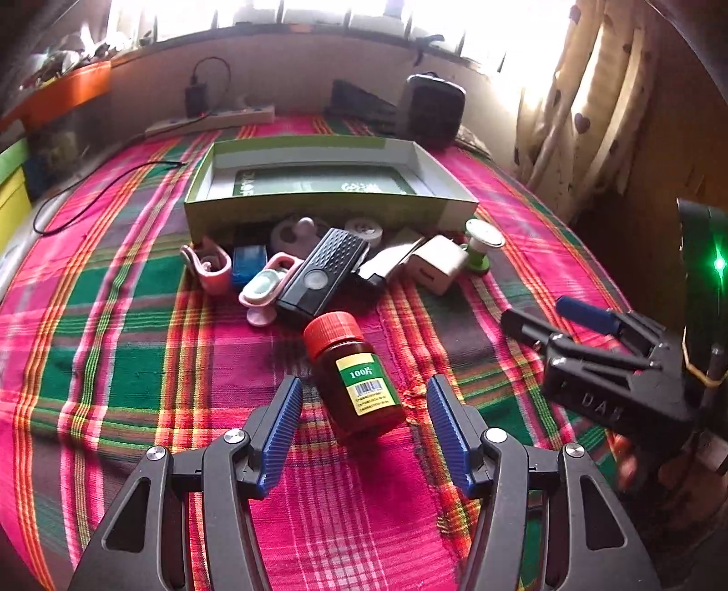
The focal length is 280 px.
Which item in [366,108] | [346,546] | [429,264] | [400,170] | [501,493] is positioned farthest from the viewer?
[366,108]

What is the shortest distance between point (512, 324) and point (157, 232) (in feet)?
0.912

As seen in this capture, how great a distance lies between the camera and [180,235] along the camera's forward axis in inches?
7.24

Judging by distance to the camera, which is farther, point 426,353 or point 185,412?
point 426,353

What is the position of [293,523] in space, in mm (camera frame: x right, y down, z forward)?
(-29, 90, 89)

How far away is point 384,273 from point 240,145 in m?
0.226

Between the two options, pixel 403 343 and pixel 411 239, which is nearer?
pixel 403 343

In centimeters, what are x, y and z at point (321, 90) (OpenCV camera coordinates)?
(-9.0, -47.1, 46.3)

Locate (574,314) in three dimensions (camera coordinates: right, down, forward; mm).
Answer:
(165, 4, 174)

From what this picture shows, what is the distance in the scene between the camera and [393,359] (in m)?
0.151

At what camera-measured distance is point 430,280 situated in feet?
0.611

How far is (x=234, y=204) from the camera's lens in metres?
0.165

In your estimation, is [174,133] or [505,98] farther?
[505,98]

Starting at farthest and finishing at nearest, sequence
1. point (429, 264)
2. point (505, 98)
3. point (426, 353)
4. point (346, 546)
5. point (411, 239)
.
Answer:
point (505, 98) → point (411, 239) → point (429, 264) → point (426, 353) → point (346, 546)

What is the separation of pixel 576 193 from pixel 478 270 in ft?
2.117

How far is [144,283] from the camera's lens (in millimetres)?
150

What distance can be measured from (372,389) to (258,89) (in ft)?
2.053

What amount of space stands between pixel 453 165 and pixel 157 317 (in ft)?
1.447

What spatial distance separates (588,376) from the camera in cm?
8.5

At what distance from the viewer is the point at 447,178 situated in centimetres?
26.3

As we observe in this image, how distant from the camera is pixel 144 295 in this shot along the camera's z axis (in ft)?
0.473

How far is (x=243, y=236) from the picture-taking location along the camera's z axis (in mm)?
171

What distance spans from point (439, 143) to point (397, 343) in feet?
1.422
